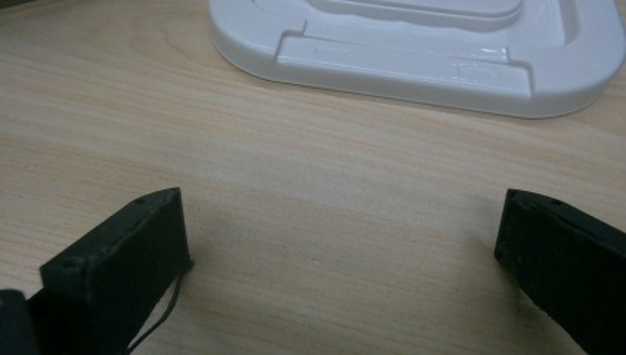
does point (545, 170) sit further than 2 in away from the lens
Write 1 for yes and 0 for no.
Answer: 1
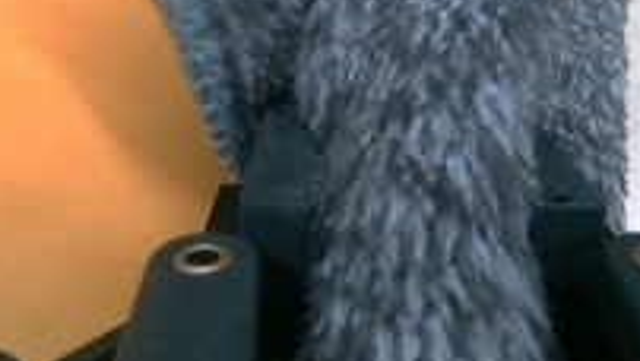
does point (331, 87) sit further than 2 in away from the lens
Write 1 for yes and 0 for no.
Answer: 1
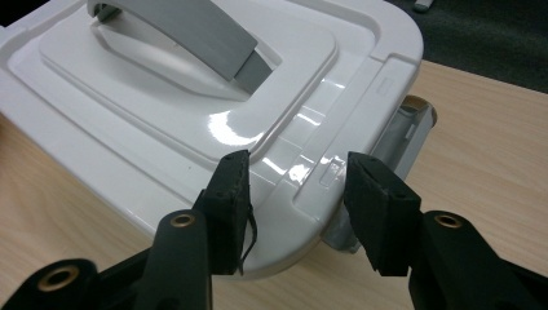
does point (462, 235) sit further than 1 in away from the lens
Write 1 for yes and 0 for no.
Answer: 1
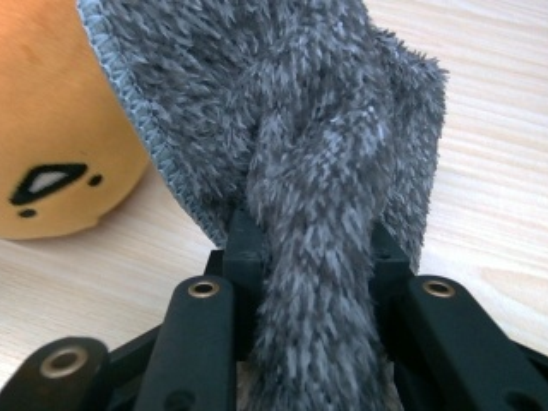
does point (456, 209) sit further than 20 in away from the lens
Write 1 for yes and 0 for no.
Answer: 0
